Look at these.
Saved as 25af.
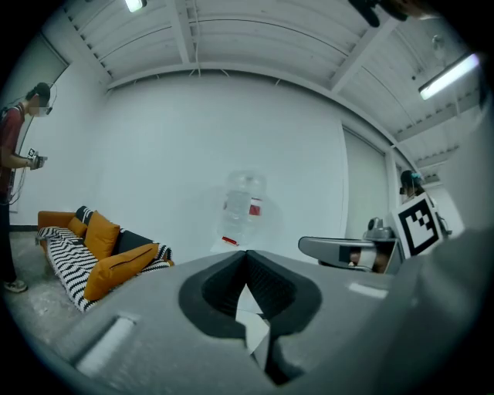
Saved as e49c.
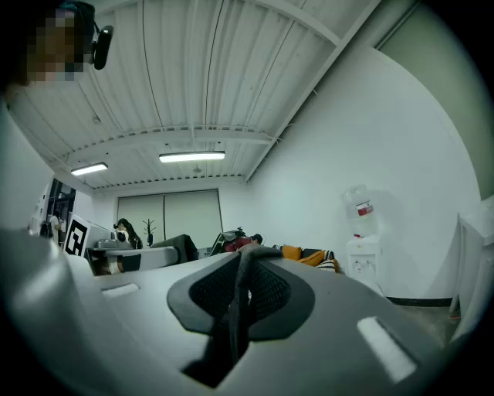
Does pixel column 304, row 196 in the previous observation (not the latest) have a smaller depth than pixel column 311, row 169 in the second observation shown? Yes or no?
yes
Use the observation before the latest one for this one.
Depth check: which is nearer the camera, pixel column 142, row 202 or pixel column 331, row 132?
pixel column 142, row 202
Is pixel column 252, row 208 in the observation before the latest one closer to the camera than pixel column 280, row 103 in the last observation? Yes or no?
yes
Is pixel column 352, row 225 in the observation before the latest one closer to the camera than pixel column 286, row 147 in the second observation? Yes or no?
yes
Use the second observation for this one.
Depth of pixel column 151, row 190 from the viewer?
293.0 centimeters
